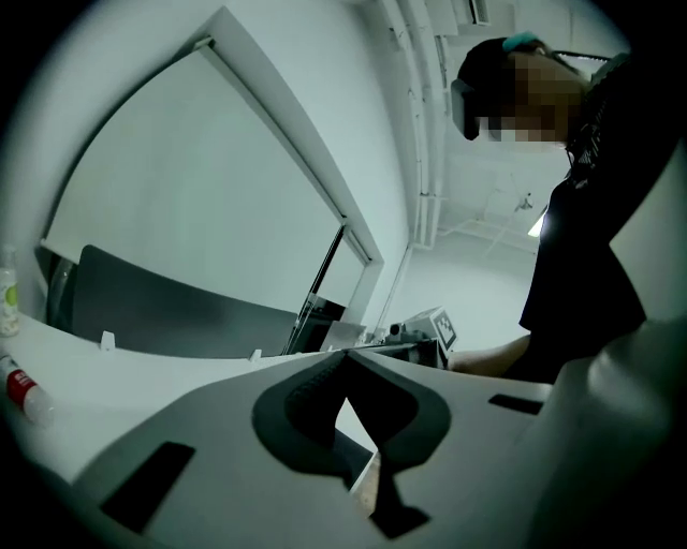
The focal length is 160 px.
If I'm looking through this camera, how far away is point (x=452, y=312) (feet)?
Maybe 7.2 feet.
Estimate the real-world distance between point (x=488, y=310) and point (x=365, y=313). [feet]
Somewhere around 6.7 feet.
Tell me which of point (x=413, y=270) and point (x=365, y=313) sits nearer to the lens.
Should be point (x=365, y=313).
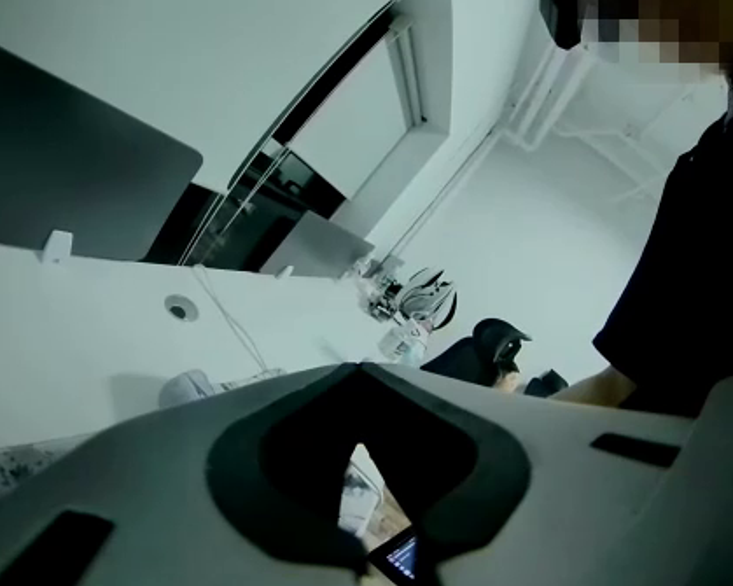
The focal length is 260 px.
If I'm looking through this camera, how far away is point (x=490, y=214) (feet)?
Maybe 6.8 feet.
Estimate the real-world distance between point (x=557, y=83) and point (x=195, y=135). [feet]
Somewhere around 7.3 feet.
Tell me which of point (x=557, y=83) and point (x=401, y=42) sits nearer to the lens.
Should be point (x=401, y=42).
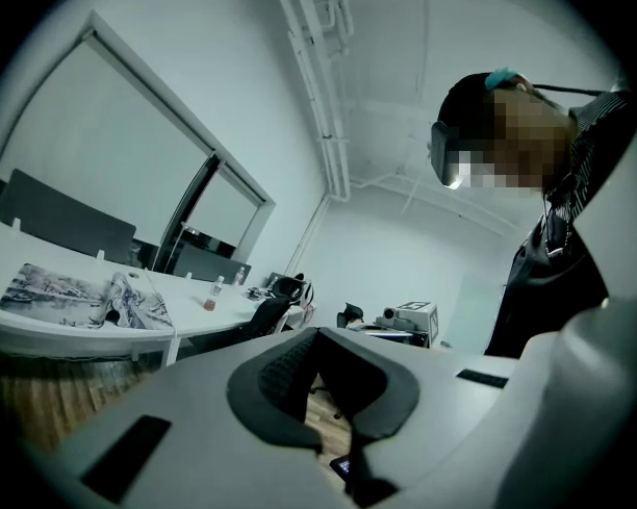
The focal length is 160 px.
If I'm looking through this camera, how far away is point (x=208, y=183) (feet)?
Maybe 3.4 feet.
Estimate the real-world distance between point (x=234, y=170) and point (x=257, y=115). [feet]
Somewhere around 1.7 feet.
Tell me which of point (x=183, y=294) and point (x=356, y=192) sits nearer to the lens.
Should be point (x=183, y=294).
